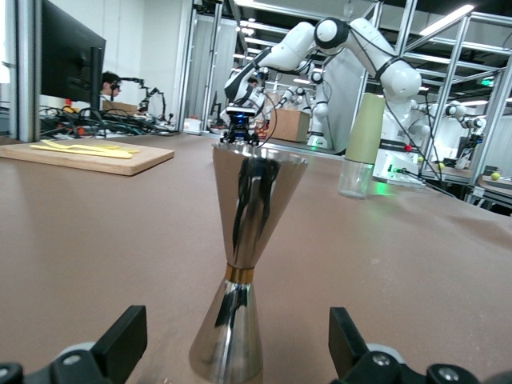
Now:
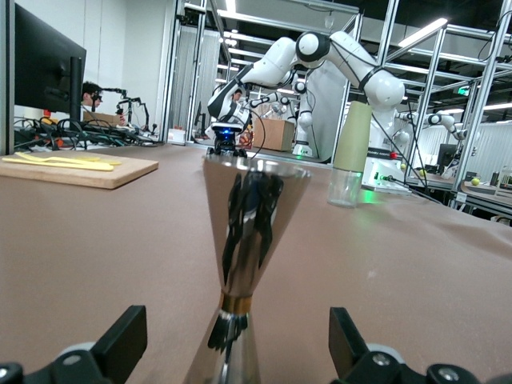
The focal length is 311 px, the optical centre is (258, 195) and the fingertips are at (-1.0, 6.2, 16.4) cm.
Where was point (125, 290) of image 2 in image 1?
[140, 269]
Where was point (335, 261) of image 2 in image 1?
[341, 248]
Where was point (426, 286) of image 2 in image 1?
[429, 275]
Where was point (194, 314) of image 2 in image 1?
[204, 289]
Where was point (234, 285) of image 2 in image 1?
[239, 258]
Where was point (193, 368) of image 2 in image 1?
[201, 331]
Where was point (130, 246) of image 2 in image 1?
[147, 229]
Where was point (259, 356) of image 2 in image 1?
[261, 334]
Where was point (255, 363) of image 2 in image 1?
[257, 339]
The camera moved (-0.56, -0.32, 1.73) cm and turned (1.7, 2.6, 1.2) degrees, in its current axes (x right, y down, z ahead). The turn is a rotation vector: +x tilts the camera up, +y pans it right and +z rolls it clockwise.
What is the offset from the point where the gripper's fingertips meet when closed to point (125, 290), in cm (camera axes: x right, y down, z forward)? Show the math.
Match in image 1: (140, 269)
Lens distortion: small
Without the rotation = (140, 269) rotated by (-1.7, -2.6, -1.2) degrees = (124, 283)
Parallax in y = 283 - 290 = -7 px, too small to triangulate
Depth by eye ~ 23.0 cm
Right of the camera ~ -10.0 cm
Down from the camera ~ 7.1 cm
From the fingertips = (right, down, depth) - fingertips = (-10.0, 7.1, 23.0) - (-1.0, 6.2, 16.4) = (-9.0, 0.9, 6.6) cm
Would the fingertips close on that exact spot? no
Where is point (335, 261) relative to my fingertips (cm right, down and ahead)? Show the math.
Match in image 1: (341, 248)
Lens distortion: small
Without the rotation = (341, 248) rotated by (-1.7, -2.6, -1.2) degrees = (328, 255)
Parallax in x = 328 - 335 = -7 px, too small to triangulate
Depth by eye ~ 36.0 cm
Right of the camera = (x - centre x) * depth / focal length = (335 - 258) * 36.0 / 311 = 8.9 cm
Down from the camera = (y - centre y) * depth / focal length = (261 - 195) * 36.0 / 311 = 7.6 cm
From the fingertips = (right, down, depth) - fingertips = (8.9, 7.6, 36.0) - (-1.0, 6.2, 16.4) = (9.9, 1.4, 19.6) cm
Would the fingertips close on that exact spot? no
